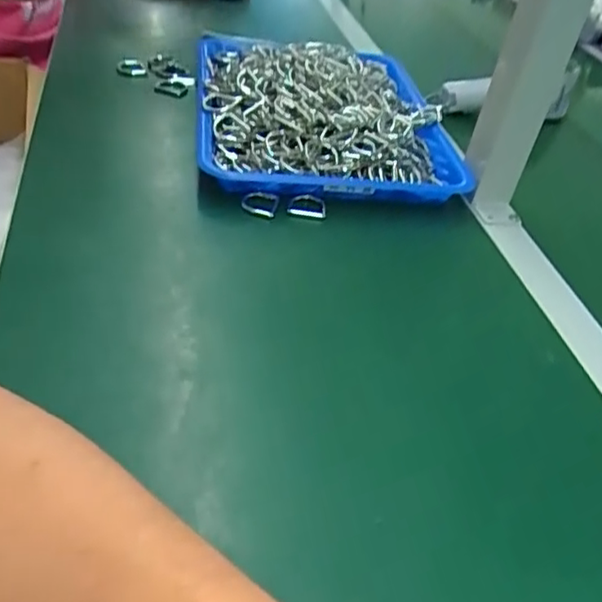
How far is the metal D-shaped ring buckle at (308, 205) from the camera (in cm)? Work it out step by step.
Edges: (287, 205), (326, 210)
Physical size ≈ 3.3 cm
Size in pixels = sqrt((326 - 287)^2 + (210 - 205)^2) = 39 px
Focal length ≈ 630 px
Depth = focal length * physical size / size in pixels = 630 * 3.3 / 39 = 53.3 cm
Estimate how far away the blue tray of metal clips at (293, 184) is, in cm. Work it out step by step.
Edges: (197, 165), (476, 182)
Physical size ≈ 28.3 cm
Size in pixels = sqrt((476 - 197)^2 + (182 - 165)^2) = 280 px
Depth = focal length * physical size / size in pixels = 630 * 28.3 / 280 = 63.7 cm
